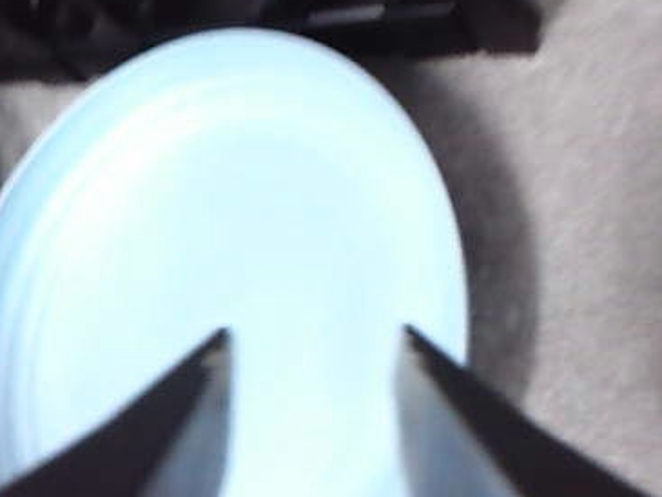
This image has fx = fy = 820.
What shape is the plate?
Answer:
The plate is round, appearing as an oval from this angle.
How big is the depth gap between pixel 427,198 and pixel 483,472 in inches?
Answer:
5.5
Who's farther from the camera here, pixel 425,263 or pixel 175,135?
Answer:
pixel 175,135
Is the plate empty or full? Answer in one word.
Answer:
Empty
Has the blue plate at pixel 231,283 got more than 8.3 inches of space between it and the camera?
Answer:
Yes
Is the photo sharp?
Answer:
No, the photo is blurry and the plate looks overexposed.
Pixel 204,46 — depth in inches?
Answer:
10.9
